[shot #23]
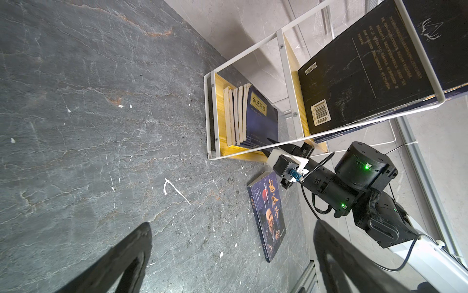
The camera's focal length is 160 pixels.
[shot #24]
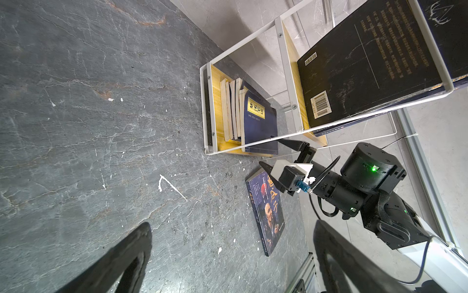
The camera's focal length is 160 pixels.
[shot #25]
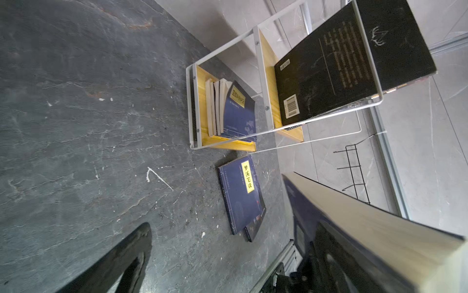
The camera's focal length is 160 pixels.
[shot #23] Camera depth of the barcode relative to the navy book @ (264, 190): closer.
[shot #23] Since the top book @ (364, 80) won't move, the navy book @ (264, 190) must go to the right in the image to meet it.
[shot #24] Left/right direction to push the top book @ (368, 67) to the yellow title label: left.
